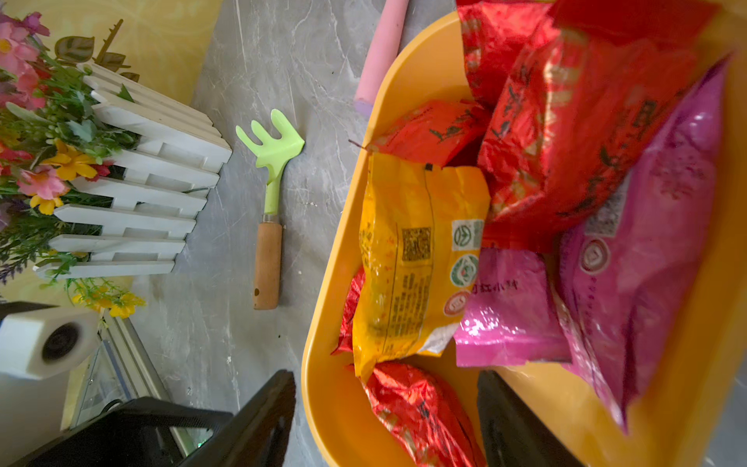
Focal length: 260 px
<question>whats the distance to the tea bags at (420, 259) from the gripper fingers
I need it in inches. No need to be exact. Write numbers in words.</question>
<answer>two inches</answer>
